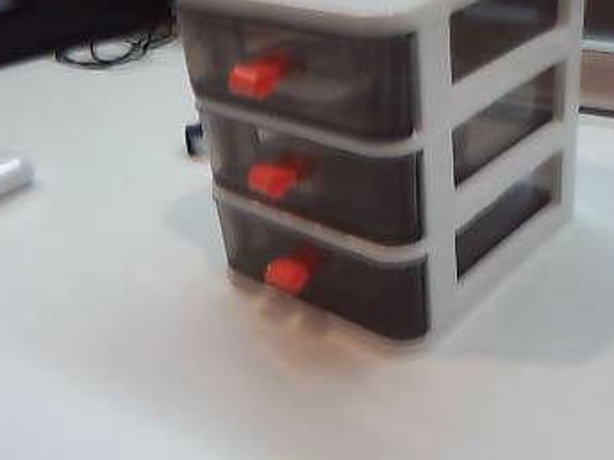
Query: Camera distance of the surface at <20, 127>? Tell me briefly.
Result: The surface at <20, 127> sits about 65.8 centimeters away.
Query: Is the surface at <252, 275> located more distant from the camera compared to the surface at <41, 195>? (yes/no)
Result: no
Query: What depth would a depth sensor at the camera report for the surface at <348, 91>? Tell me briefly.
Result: Roughly 31.0 centimeters from the viewpoint.
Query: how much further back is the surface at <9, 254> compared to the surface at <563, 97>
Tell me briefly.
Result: 8.7 centimeters farther.
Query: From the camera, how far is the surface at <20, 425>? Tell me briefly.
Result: I'd say 35.3 centimeters.
